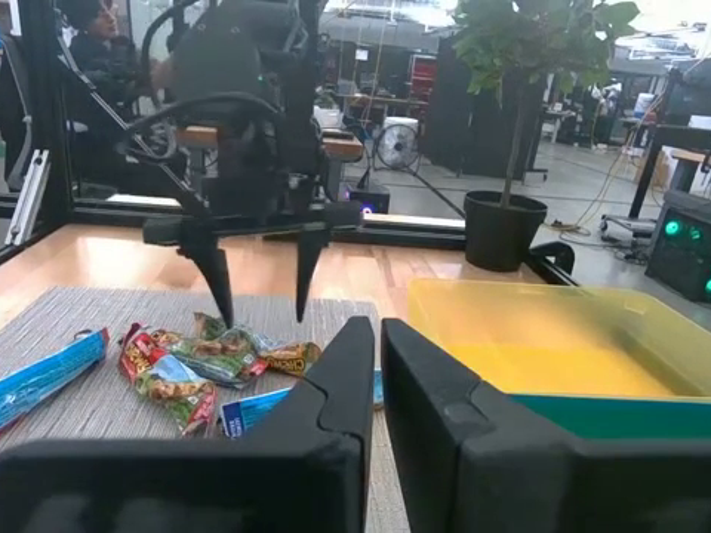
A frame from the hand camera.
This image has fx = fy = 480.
quick q: the surface at (x=539, y=419) farther from cam than the surface at (x=698, y=212)? Format: JSON
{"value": false}
quick q: the surface at (x=37, y=98) farther from cam than the surface at (x=246, y=135)? Format: JSON
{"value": true}
quick q: the surface at (x=246, y=350) farther from cam than the surface at (x=202, y=311)? Format: JSON
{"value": false}
Guess how far the surface at (x=393, y=98) is from the lens. In centimeters, please. Format: JSON
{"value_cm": 477.6}
Can you measure the surface at (x=246, y=135) to the surface at (x=202, y=311) in centimeters? Format: JSON
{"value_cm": 22.9}
From the surface at (x=539, y=419), how far is the surface at (x=393, y=98) in centimeters? Format: JSON
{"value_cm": 501.8}
Between the surface at (x=698, y=212) and the surface at (x=37, y=98), how far is it in centimeters? Format: JSON
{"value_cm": 379.8}
